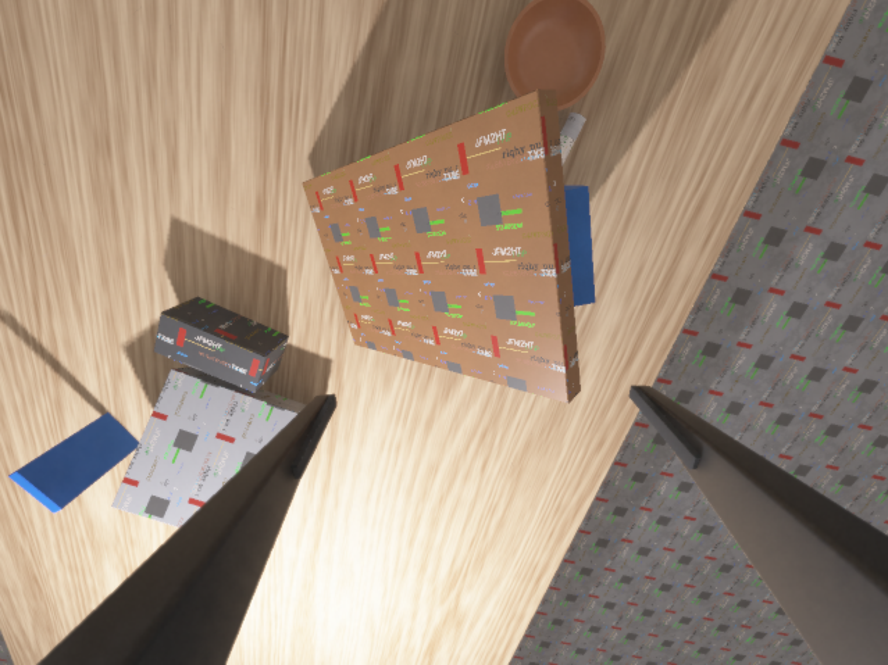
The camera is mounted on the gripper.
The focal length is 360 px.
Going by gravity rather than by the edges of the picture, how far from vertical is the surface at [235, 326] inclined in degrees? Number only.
0
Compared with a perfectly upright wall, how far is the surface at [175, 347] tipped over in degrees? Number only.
90
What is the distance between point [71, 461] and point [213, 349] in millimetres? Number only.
228
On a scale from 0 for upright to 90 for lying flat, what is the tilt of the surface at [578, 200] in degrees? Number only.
90
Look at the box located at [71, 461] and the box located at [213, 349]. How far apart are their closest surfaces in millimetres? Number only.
173
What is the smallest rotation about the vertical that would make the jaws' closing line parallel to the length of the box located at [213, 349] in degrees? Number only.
28
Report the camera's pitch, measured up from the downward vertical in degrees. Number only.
22
